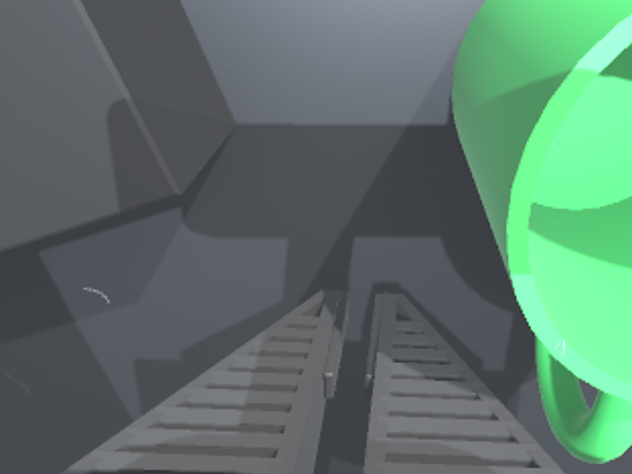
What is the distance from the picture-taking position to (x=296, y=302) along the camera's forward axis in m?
0.189

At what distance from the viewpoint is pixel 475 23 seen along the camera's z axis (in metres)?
0.144

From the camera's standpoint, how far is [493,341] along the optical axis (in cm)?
18.8

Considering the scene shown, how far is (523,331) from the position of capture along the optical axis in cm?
18.6

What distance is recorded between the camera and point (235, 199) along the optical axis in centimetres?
17.6

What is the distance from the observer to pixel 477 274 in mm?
179

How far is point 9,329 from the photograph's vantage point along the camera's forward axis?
0.202 metres
